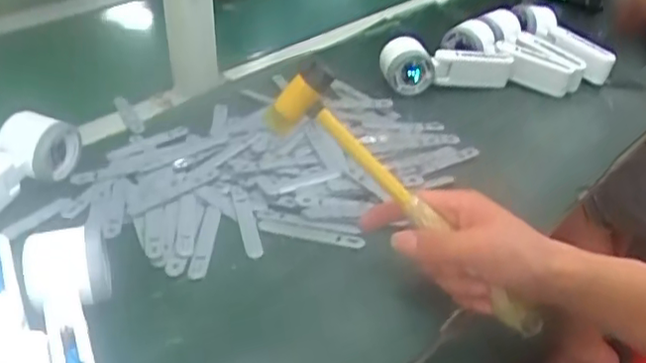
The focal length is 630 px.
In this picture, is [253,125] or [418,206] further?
[253,125]

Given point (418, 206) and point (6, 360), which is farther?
point (418, 206)

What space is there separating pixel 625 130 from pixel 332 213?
0.394 metres

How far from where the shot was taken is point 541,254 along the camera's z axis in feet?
1.538

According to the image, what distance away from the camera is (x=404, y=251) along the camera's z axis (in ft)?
1.604

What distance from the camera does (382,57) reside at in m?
0.775

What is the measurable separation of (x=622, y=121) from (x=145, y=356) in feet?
1.995

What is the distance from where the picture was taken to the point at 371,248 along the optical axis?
0.542m

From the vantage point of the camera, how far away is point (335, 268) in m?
0.533

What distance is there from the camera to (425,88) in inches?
31.04

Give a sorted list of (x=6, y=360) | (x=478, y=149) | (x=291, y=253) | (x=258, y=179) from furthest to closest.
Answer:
(x=478, y=149) > (x=258, y=179) > (x=291, y=253) > (x=6, y=360)

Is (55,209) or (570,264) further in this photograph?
(55,209)

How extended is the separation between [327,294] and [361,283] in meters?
0.030

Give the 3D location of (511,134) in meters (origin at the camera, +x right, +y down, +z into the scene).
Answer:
(0.209, -0.052, 0.701)

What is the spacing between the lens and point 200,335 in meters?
0.473

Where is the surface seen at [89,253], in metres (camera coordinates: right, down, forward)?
(-0.177, 0.055, 0.481)

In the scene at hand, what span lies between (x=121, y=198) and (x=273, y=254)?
0.152m

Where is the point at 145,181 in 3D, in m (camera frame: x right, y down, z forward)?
(-0.169, 0.000, 0.602)

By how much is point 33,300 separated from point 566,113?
607 mm

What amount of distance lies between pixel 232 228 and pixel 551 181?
12.63 inches

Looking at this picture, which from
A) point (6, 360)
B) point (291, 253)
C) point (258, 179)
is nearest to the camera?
point (6, 360)

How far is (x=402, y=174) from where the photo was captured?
0.644 metres

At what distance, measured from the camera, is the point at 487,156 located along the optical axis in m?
0.671
